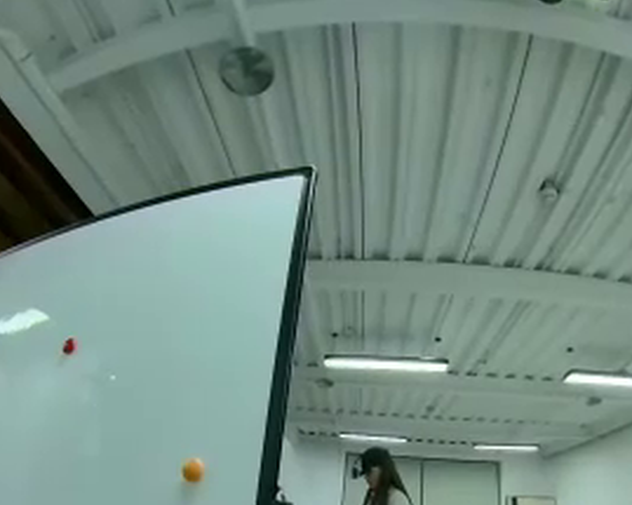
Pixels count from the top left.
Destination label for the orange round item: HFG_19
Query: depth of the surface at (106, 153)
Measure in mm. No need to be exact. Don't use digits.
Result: one thousand eight hundred eighty-eight millimetres
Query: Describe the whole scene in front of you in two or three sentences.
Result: I am looking up at a pale corrugated ceiling with beams and several lit light fixtures. A large dark-framed whiteboard with a red and an orange magnet-like dot fills the lower left. A person with long dark hair and something dark on their head is visible at the bottom, in front of a pale wall.
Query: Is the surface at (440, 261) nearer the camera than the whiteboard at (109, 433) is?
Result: nope
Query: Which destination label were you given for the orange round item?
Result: HFG_19
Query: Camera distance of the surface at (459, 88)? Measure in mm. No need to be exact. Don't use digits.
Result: one thousand six hundred forty-seven millimetres
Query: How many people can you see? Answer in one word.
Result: One
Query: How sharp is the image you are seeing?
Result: Somewhat blurry and low-resolution
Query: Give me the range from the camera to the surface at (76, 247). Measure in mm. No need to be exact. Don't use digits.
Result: seven hundred thirty-six millimetres
